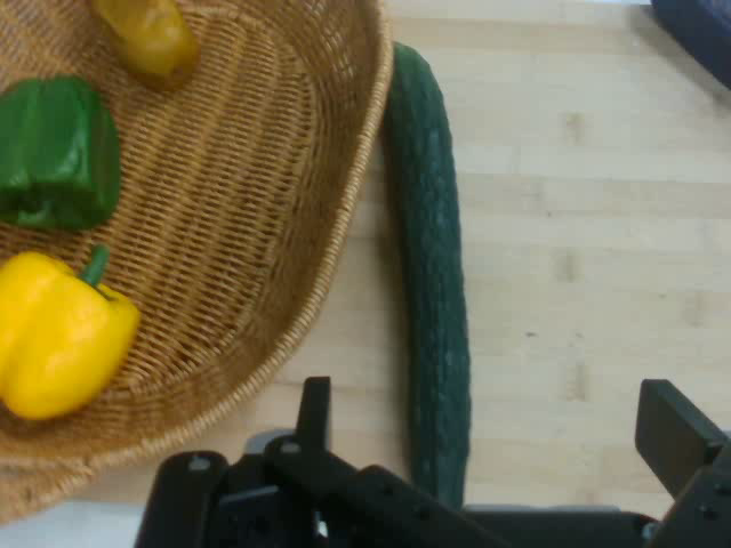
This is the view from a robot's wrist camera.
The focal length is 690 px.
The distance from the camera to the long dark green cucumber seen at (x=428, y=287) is 38.5 centimetres.
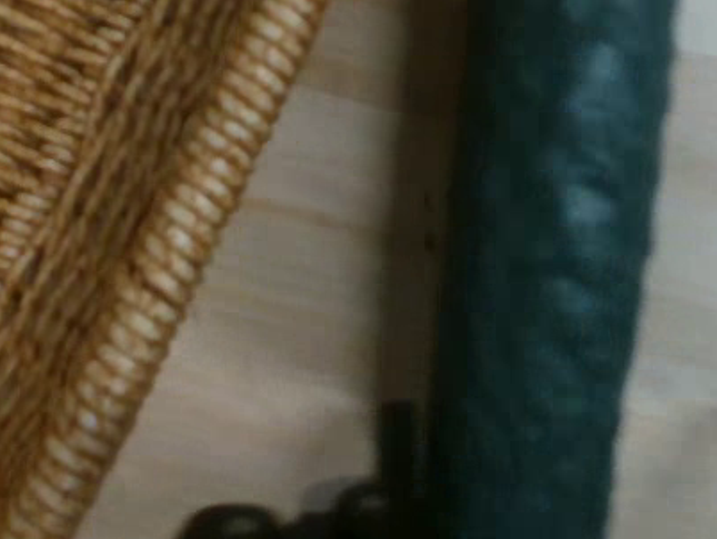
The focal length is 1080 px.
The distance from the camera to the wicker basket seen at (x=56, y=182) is 21.3 centimetres.
